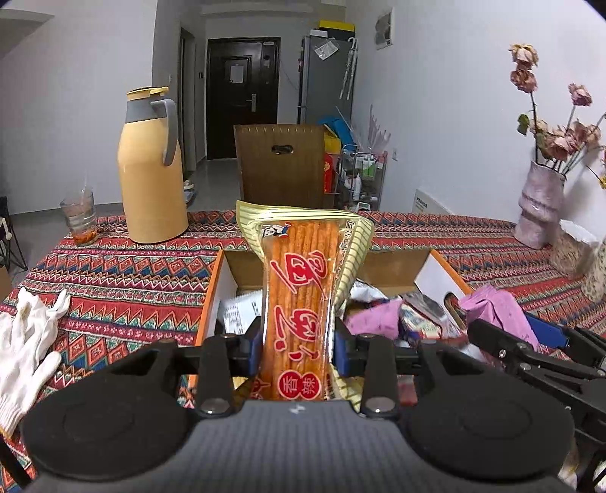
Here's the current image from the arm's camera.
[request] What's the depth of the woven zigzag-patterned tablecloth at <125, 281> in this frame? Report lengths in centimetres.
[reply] ~41.3cm.
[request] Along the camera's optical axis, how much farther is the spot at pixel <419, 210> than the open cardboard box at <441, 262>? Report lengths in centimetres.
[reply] ~115.9cm.
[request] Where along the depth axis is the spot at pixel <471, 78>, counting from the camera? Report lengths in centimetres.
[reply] ~93.1cm.
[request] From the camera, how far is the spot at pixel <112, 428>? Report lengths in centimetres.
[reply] ~4.2cm.
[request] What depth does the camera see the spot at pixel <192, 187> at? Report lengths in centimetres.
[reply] ~283.4cm.
